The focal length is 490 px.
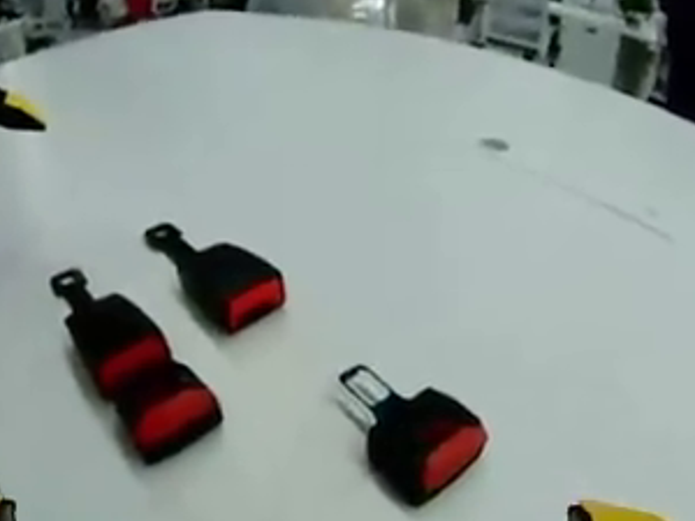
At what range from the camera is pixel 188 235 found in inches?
16.67

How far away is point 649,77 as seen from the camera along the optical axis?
2.348 metres

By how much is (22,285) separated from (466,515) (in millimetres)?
382

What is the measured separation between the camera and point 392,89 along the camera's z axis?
32.07 inches

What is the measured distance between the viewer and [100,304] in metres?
0.302

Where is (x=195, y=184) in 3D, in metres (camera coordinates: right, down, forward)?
(-0.161, -0.083, 0.504)

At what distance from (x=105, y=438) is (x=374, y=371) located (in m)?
0.170

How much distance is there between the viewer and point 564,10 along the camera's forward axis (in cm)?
250.4

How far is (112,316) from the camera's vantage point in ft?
0.948

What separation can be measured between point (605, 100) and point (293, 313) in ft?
2.880

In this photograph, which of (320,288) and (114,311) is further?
(320,288)

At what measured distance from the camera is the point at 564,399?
0.959 feet

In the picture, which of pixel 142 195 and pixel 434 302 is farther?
pixel 142 195

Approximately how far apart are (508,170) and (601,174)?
0.460 ft

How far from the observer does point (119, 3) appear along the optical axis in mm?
3999

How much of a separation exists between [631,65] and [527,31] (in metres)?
0.709

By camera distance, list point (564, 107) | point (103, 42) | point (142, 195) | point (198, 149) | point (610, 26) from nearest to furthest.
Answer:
1. point (142, 195)
2. point (198, 149)
3. point (564, 107)
4. point (103, 42)
5. point (610, 26)

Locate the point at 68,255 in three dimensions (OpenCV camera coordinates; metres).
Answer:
(-0.249, -0.005, 0.391)

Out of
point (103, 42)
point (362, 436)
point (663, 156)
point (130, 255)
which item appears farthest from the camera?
point (103, 42)

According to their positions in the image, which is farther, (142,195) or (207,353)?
(142,195)

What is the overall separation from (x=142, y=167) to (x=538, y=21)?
2942mm

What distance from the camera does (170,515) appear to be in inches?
8.52

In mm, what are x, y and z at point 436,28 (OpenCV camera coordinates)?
(971, -2337, 4566)
